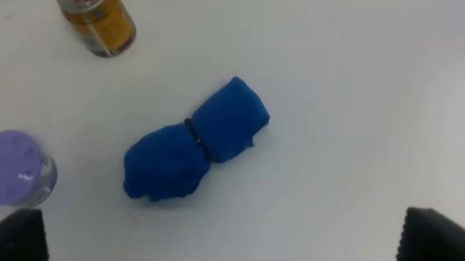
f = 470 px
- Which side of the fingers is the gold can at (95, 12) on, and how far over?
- Left by 115 millimeters
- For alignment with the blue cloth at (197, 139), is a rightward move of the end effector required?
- No
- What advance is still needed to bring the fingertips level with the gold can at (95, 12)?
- Approx. 406 millimeters
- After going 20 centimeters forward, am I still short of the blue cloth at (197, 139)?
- Yes
